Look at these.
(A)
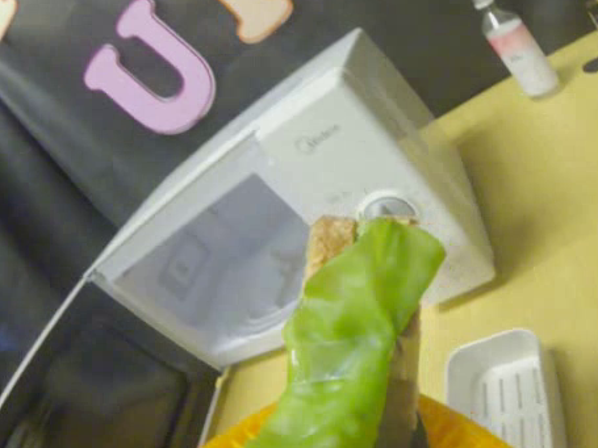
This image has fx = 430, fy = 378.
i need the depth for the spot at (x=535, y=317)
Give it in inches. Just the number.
11.6
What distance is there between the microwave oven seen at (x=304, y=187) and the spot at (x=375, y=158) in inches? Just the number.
2.4
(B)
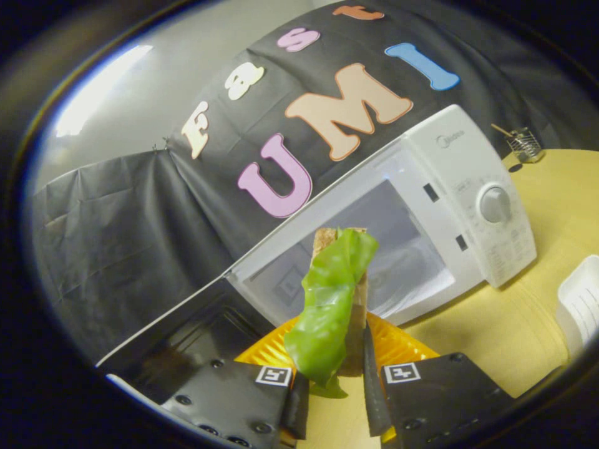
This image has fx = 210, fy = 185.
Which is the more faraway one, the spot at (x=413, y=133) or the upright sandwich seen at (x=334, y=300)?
spot at (x=413, y=133)
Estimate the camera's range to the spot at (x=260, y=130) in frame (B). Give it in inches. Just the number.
27.4
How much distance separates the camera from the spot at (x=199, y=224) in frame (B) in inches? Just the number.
36.9
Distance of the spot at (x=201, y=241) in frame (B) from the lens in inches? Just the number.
35.2
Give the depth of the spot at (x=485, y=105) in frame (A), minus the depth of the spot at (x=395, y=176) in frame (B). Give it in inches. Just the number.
17.8
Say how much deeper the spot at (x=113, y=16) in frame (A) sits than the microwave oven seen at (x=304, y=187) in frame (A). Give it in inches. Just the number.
14.5
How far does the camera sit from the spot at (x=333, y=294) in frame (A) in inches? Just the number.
4.3
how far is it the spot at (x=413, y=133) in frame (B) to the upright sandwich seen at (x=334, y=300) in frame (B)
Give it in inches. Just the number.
6.9
